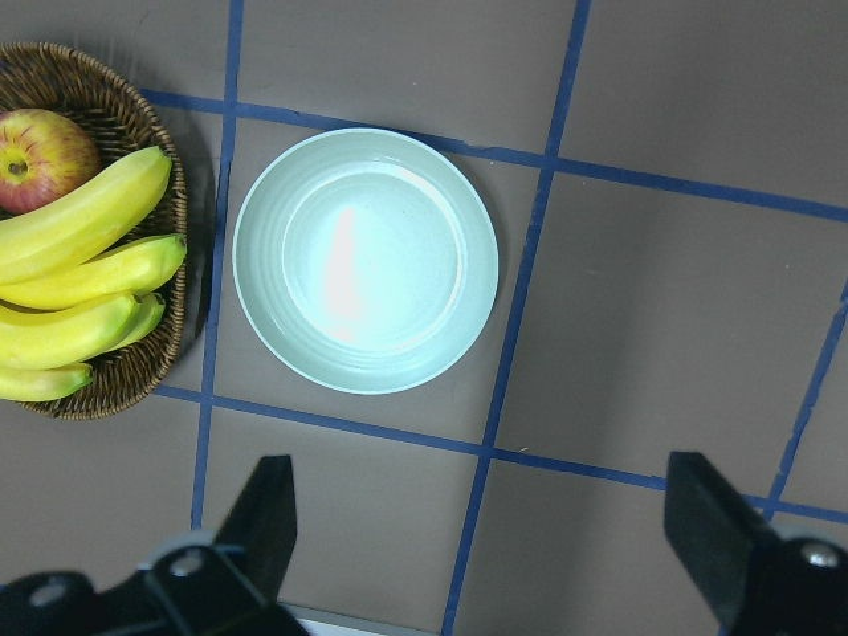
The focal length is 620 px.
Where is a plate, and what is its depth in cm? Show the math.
Pixel: (366, 248)
Edge pixels: (232, 261), (497, 261)
Apparent size = 497 - 232 = 265 px
Real size ≈ 19.6 cm
Depth = focal length × real size / apparent size = 620 × 19.6 / 265 = 45.9 cm
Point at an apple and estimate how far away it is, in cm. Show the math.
Pixel: (48, 155)
Edge pixels: (50, 111), (50, 200)
Apparent size = 200 - 111 = 89 px
Real size ≈ 6.1 cm
Depth = focal length × real size / apparent size = 620 × 6.1 / 89 = 42.5 cm
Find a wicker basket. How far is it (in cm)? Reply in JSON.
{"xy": [57, 78], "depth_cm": 43.9}
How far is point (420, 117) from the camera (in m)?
0.449
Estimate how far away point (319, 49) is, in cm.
44.3
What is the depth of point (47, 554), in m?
0.571
